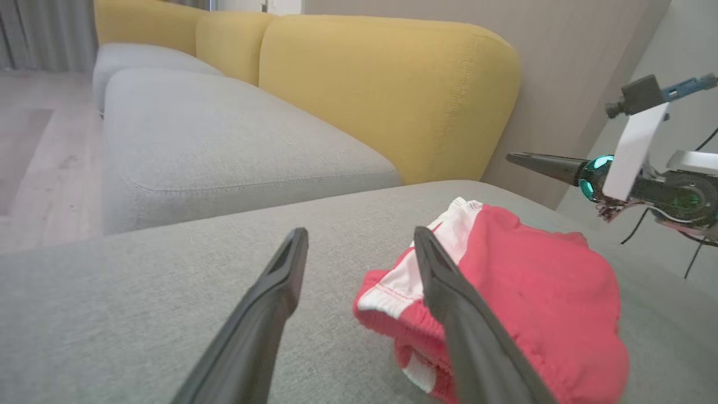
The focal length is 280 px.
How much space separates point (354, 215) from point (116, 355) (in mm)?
231

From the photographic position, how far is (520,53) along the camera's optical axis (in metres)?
0.763

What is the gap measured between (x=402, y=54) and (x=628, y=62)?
1.905ft

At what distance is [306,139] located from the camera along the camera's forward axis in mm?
597

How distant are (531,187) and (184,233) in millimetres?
876

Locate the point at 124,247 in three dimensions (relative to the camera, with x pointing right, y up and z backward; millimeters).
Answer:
(-182, -26, -208)

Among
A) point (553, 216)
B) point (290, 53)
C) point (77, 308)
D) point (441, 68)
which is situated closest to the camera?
point (77, 308)

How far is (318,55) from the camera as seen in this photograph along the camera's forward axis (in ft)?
3.124

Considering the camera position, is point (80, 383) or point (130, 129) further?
point (130, 129)

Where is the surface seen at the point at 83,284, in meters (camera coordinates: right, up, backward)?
(-0.176, -0.045, -0.167)

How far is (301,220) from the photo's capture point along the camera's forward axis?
0.286m

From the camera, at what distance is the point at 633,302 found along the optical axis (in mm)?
287

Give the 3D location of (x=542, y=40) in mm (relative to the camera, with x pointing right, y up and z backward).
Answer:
(495, 473, -716)

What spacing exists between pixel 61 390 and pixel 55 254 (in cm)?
12.3

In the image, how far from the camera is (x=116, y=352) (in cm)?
13.3

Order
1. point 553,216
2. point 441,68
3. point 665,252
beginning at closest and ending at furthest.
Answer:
point 553,216
point 441,68
point 665,252

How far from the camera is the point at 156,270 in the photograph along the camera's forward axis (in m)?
0.191

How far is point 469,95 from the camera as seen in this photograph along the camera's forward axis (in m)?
0.618

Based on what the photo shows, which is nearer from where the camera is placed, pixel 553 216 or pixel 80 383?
pixel 80 383

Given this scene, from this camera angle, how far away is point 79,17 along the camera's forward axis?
2120mm

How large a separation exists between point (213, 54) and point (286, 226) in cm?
202.2

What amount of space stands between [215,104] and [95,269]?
61.5 centimetres
